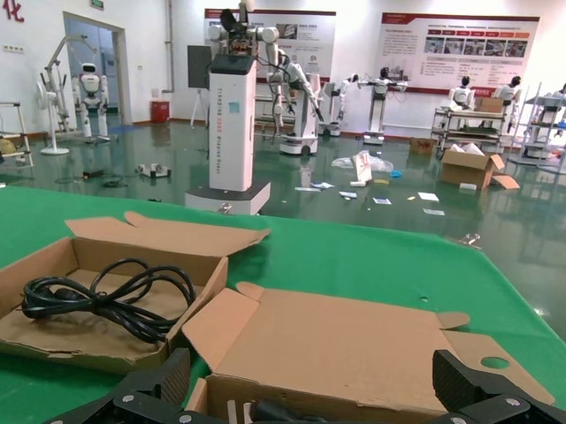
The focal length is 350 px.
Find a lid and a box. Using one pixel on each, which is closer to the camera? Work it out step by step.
Lid: pixel (170, 236), depth ~ 64.1 cm
Box: pixel (81, 339), depth ~ 38.9 cm
Depths: 38.9 < 64.1
Closer: box
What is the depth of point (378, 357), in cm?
35.5
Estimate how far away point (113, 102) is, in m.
6.41
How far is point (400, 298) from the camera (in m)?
0.51
